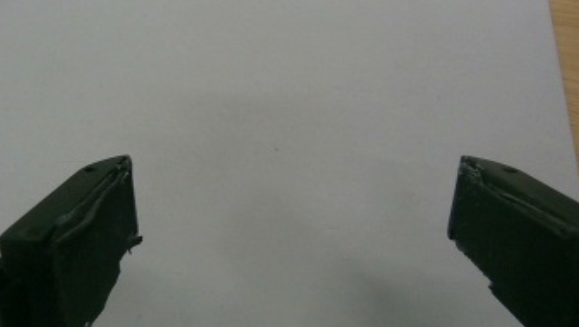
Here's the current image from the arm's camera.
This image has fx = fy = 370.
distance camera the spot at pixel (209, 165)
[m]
0.150m
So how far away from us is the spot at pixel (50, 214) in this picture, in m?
0.064m
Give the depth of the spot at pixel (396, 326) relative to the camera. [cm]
12.2cm
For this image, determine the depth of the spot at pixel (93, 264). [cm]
7.0cm
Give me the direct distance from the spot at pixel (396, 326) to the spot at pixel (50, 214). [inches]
4.1in
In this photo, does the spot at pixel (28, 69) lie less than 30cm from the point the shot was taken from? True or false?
True
